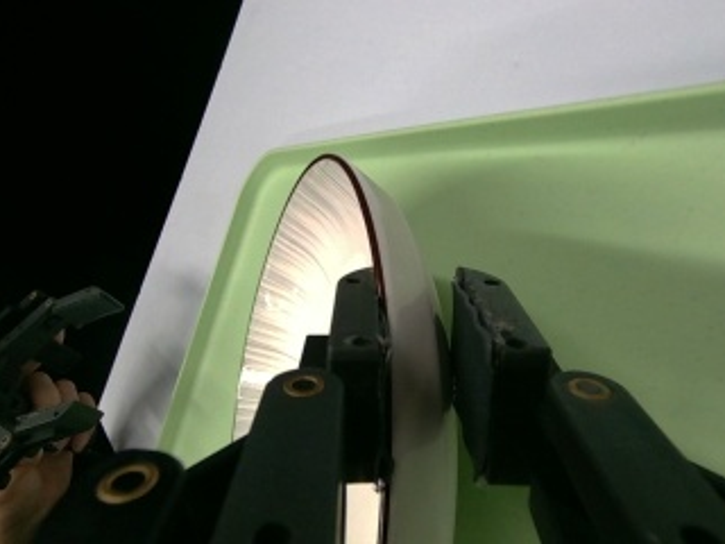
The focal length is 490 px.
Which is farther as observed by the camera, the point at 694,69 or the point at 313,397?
the point at 694,69

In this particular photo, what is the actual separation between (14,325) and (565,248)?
0.362 m

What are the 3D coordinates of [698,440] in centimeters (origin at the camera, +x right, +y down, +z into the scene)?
(7.7, 3.9, 11.1)

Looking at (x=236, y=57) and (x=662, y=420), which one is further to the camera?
(x=236, y=57)

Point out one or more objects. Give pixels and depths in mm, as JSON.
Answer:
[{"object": "tray", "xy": [662, 227], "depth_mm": 128}, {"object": "plate", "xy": [313, 259], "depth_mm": 194}]

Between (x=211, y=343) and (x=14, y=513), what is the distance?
0.179 metres

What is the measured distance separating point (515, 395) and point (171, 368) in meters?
0.357

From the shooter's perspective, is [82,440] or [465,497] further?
[82,440]

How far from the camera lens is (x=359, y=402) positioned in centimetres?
7.5

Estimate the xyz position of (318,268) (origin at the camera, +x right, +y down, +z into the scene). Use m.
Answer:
(-0.017, -0.001, 0.194)

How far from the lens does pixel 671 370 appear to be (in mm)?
119

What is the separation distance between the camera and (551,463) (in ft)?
0.235

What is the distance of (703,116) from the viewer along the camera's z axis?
12.3 cm

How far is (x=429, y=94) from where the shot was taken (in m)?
0.223

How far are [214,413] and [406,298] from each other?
0.251m

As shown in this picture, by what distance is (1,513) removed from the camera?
1.084 feet

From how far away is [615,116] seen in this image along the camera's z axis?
5.49 inches

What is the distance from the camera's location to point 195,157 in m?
0.468
